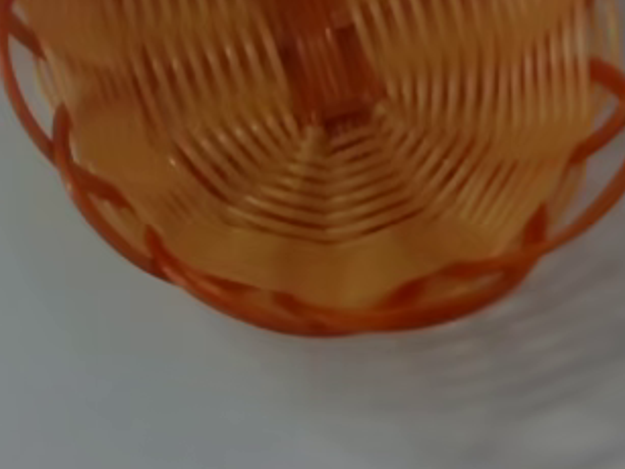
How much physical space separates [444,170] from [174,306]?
60 millimetres

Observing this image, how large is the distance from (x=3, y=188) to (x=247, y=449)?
76 millimetres

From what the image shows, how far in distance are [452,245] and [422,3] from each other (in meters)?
0.058

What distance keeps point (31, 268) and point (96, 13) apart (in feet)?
0.179

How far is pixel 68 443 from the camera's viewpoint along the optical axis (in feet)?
0.783

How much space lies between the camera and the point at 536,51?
0.782ft

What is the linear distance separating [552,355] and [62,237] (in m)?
0.101

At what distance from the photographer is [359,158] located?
25.0 centimetres

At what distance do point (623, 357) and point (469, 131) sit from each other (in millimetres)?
52

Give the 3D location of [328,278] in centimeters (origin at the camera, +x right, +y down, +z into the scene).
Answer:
(0.3, 0.8, 22.9)

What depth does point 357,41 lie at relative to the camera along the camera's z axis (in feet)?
0.840

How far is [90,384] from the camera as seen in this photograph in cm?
24.2

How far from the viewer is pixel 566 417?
0.772ft

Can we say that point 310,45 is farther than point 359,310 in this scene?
Yes

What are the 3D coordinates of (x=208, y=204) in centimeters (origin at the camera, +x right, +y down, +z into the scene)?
(-2.1, -0.6, 24.6)

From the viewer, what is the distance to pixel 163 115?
0.251m

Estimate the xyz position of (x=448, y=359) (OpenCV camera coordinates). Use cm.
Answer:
(2.6, 2.4, 24.0)

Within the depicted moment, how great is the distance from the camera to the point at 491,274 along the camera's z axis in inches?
8.45

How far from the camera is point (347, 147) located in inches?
9.88
